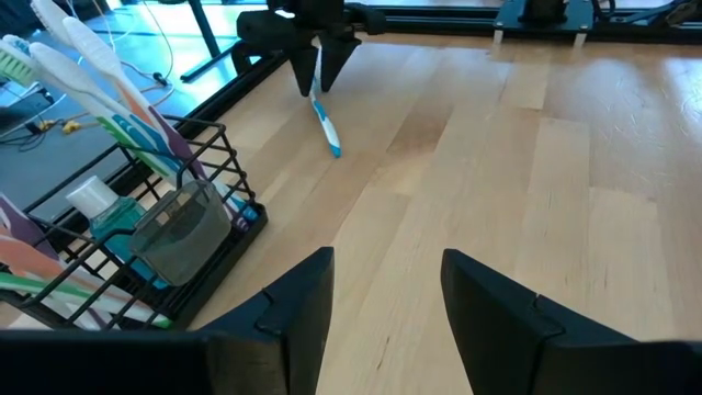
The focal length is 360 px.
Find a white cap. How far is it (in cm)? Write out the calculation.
Pixel: (93, 196)
Opposite edges: (80, 209), (105, 184)
Apparent span = √((105 − 80)² + (209 − 184)²) = 35 px
Physical span ≈ 2.2 cm
Distance from the camera = focal length × physical span / apparent span = 360 × 2.2 / 35 = 22.6 cm
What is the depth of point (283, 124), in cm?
44.0
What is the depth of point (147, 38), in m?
3.46
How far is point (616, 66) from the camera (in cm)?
43.8
